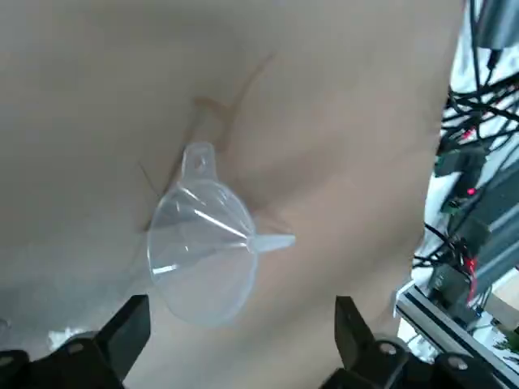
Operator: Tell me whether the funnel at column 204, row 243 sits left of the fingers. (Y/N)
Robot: Y
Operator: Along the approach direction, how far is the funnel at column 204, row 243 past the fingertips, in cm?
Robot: 9 cm
